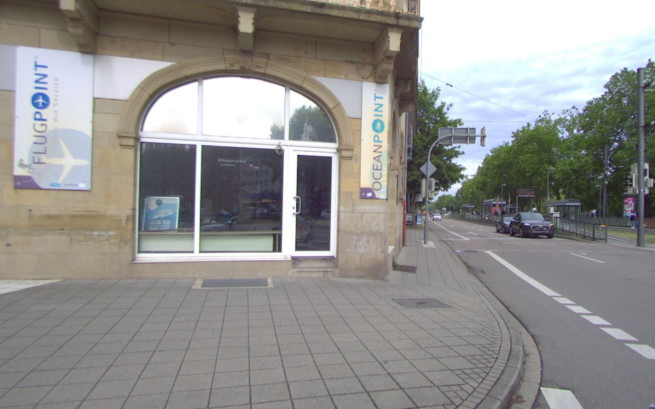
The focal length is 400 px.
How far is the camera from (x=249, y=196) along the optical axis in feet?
40.5

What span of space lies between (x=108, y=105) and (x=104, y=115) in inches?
6.8

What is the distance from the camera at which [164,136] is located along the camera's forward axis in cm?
733

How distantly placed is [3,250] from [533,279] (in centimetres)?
1060

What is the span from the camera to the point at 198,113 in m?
7.47

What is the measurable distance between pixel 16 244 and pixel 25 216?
1.51ft

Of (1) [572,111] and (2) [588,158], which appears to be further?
(1) [572,111]

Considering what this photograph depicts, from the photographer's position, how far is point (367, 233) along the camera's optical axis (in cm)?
783

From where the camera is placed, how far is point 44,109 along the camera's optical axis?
672cm

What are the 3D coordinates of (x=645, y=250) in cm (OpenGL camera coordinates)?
(1260, -176, -1539)

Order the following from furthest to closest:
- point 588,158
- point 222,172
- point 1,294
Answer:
point 588,158 → point 222,172 → point 1,294

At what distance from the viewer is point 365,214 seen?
7817 mm

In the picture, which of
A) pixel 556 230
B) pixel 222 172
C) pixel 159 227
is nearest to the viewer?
pixel 159 227

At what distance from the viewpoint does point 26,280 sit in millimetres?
6604

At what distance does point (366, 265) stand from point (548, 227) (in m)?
20.6

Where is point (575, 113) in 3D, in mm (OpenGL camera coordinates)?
(44054, 15523, -69629)

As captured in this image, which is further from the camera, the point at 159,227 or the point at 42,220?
the point at 159,227

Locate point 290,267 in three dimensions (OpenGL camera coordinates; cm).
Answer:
(-68, -114, -750)

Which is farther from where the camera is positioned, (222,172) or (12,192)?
(222,172)

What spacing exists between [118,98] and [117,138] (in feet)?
2.16

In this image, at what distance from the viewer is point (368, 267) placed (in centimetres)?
784

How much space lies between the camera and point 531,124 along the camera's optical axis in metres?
73.0

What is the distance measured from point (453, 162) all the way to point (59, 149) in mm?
36065
